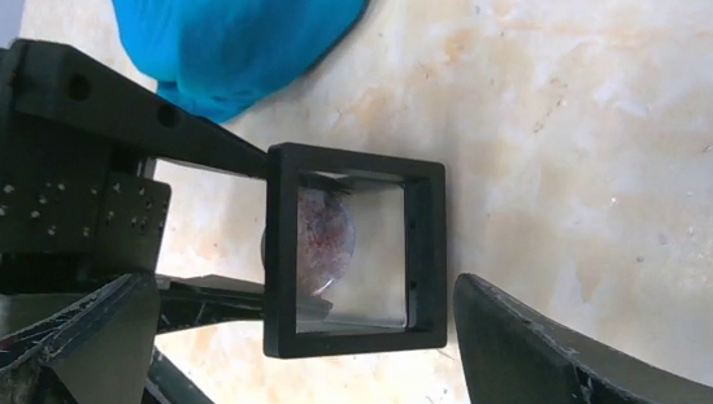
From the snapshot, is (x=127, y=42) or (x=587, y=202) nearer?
(x=587, y=202)

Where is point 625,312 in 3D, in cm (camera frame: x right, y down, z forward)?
(8.2, 3.4, 17.8)

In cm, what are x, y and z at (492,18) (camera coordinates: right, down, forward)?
(5.1, -7.0, 21.8)

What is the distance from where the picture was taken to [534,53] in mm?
205

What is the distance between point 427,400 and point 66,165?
0.515 ft

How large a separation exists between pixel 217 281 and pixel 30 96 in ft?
0.339

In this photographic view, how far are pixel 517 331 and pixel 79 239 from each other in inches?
5.74

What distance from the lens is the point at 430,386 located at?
0.724ft

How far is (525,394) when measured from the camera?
10.1 cm

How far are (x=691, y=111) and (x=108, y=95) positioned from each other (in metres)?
0.172

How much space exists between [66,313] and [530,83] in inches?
6.60

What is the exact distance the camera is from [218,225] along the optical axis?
32.2 centimetres

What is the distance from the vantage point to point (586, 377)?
0.273 ft

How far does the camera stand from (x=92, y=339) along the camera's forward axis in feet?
0.333

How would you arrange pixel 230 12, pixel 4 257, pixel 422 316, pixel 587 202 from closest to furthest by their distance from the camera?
pixel 4 257 < pixel 587 202 < pixel 422 316 < pixel 230 12

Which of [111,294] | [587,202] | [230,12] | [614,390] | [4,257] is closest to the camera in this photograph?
[614,390]

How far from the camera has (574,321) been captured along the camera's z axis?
0.188 meters

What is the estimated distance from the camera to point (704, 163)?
0.168 m

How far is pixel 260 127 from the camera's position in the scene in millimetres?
304

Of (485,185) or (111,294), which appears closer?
(111,294)

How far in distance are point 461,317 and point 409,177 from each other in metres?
0.076

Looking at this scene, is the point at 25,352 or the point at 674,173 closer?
the point at 25,352

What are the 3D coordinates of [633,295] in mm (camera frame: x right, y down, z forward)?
(84, 29, 177)
